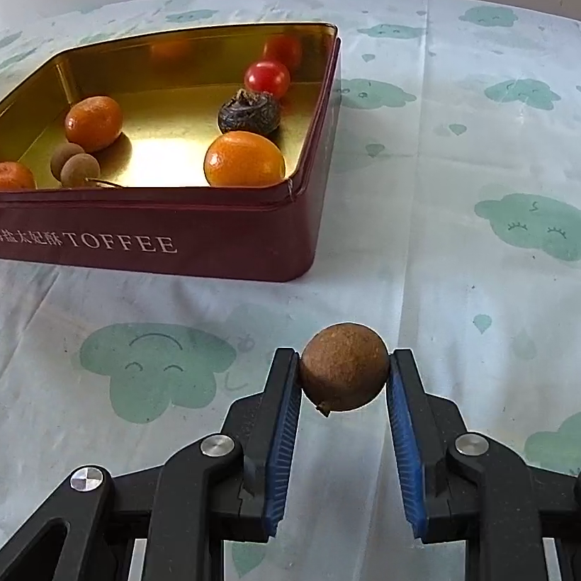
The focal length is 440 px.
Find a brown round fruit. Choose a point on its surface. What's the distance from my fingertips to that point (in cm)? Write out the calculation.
Where the fingertips would meet: pixel (347, 372), depth ~ 12.9 cm
Brown round fruit: pixel (343, 370), depth ~ 10.8 cm
Forward = object depth - fingertip depth = 10.8 - 12.9 = -2.1 cm
Right of the fingertips ~ -0.1 cm
Down from the fingertips ~ -0.7 cm
Straight-line distance = sqrt(forward**2 + right**2 + down**2) = sqrt((-2.1)**2 + (-0.1)**2 + (-0.7)**2) = 2.2 cm
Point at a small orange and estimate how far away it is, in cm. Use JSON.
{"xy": [240, 159], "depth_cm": 19.8}
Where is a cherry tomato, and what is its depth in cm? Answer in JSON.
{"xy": [264, 76], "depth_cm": 26.6}
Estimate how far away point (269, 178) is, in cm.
20.1
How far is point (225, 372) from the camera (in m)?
0.158
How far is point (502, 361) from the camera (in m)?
0.159
